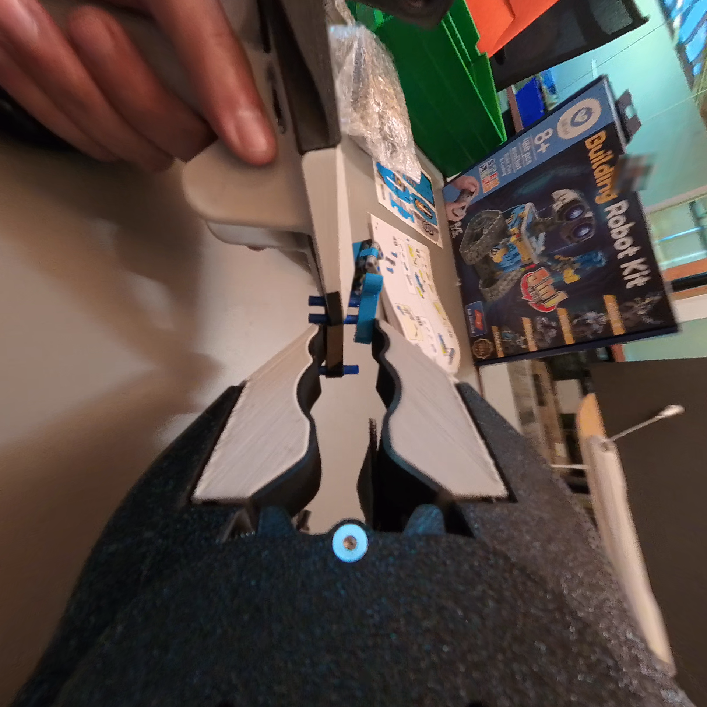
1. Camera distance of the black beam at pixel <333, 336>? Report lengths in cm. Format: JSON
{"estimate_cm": 13.8}
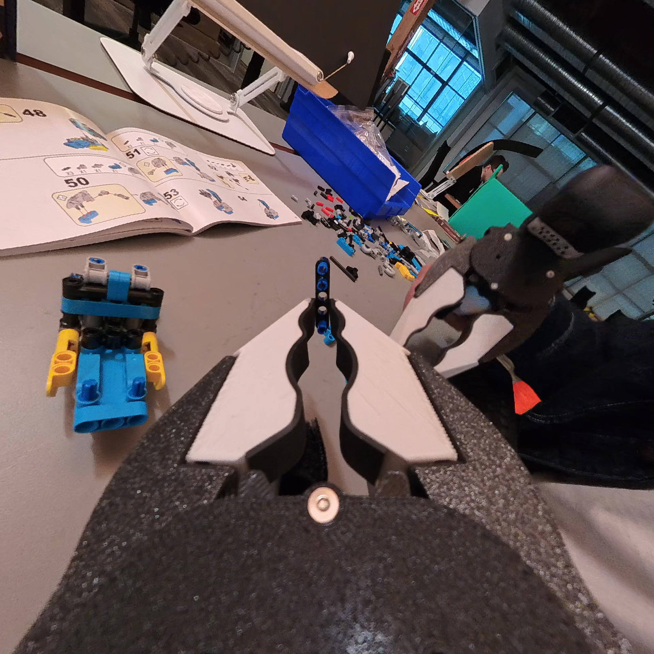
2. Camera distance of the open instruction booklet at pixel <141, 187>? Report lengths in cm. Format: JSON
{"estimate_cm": 21.3}
